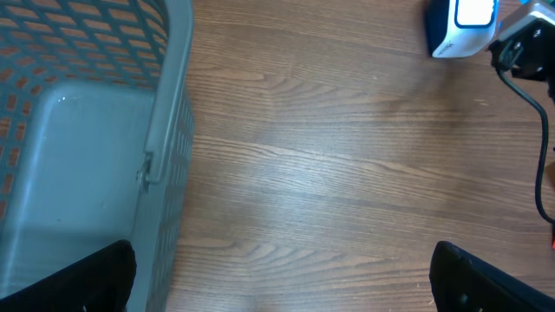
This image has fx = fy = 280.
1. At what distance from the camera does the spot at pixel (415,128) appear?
approx. 506 millimeters
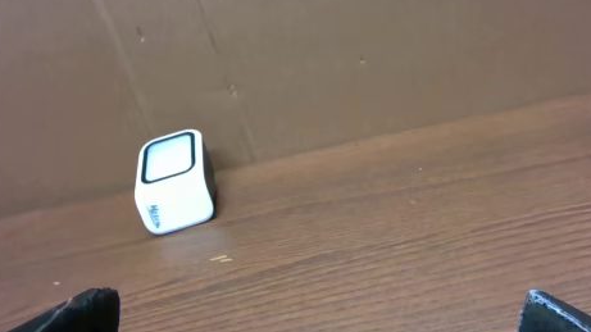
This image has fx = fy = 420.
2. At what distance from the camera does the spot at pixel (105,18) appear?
approx. 594 millimeters
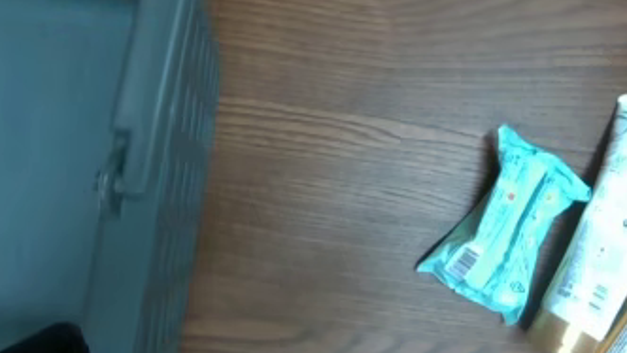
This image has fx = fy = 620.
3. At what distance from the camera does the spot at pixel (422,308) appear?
approx. 459 millimeters
